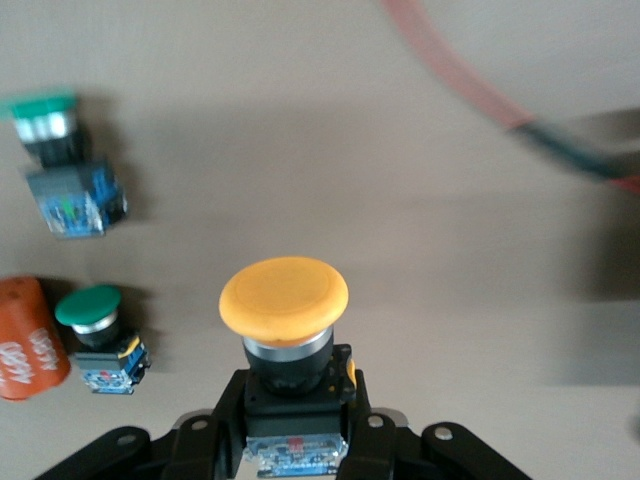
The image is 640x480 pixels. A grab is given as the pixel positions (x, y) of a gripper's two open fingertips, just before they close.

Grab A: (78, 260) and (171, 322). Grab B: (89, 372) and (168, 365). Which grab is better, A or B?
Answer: B

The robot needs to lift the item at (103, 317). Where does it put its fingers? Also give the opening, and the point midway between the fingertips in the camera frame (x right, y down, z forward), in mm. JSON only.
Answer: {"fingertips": [[62, 294], [153, 348]], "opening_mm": 74, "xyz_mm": [-157, 57, 282]}

